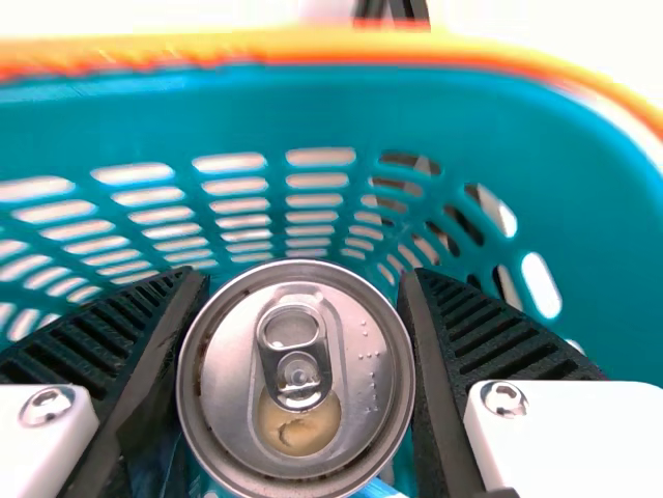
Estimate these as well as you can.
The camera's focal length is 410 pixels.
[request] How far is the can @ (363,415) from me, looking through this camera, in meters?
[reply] approx. 0.096 m
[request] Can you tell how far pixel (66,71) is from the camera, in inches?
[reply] approx. 3.9 in
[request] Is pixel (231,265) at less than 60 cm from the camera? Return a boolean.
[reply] true
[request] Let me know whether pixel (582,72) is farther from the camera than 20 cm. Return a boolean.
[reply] false
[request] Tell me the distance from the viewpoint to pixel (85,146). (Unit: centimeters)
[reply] approx. 12.3 cm
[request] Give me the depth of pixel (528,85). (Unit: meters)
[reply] approx. 0.111 m
